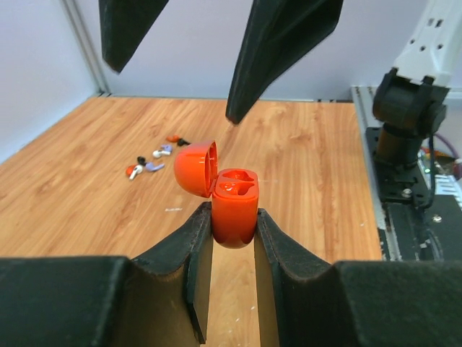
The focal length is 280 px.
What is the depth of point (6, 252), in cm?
39.6
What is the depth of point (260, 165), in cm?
50.1
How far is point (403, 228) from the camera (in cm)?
37.6
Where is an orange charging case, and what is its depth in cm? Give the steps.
Pixel: (232, 187)
Opposite edges: (193, 143), (253, 234)
Size in the image = sqrt((253 - 193)^2 + (234 - 143)^2) = 109 px
True size: about 4.8 cm
Distance = focal length * true size / size in the image = 280 * 4.8 / 109 = 12.3 cm
